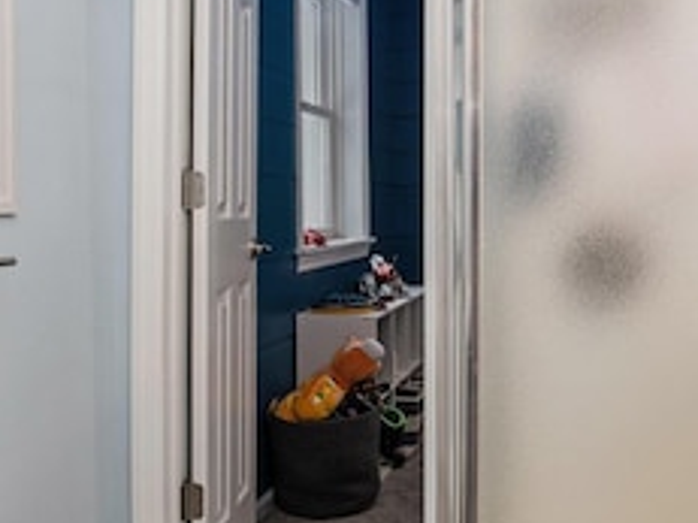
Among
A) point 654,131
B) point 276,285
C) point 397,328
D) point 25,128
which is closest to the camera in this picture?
point 654,131

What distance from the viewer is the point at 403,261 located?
5.54 meters

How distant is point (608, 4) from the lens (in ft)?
4.25

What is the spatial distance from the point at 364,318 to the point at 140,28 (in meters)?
1.86

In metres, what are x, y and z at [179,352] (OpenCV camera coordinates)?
(-0.42, 0.22, 2.35)

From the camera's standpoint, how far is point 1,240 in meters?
1.91

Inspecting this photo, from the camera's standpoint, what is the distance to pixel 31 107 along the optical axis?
1.98 meters

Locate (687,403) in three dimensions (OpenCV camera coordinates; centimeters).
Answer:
(47, 20, 129)

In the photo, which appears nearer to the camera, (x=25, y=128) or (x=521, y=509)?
(x=521, y=509)

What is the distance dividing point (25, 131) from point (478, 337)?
113 cm

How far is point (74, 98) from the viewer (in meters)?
2.14

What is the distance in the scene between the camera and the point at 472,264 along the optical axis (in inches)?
53.3

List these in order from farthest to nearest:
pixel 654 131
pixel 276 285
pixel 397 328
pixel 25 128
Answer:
pixel 397 328 → pixel 276 285 → pixel 25 128 → pixel 654 131

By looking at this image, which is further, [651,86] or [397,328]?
[397,328]

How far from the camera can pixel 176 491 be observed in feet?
7.77

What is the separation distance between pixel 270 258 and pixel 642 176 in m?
2.33

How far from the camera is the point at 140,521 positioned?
7.65 feet

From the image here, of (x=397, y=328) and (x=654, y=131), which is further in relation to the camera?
(x=397, y=328)

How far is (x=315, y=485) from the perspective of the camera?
3285mm

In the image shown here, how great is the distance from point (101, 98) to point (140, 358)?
0.63 metres

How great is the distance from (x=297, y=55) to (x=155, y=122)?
1.80 m

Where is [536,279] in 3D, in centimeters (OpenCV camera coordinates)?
(27, 3, 135)

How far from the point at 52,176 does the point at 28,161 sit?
0.30ft
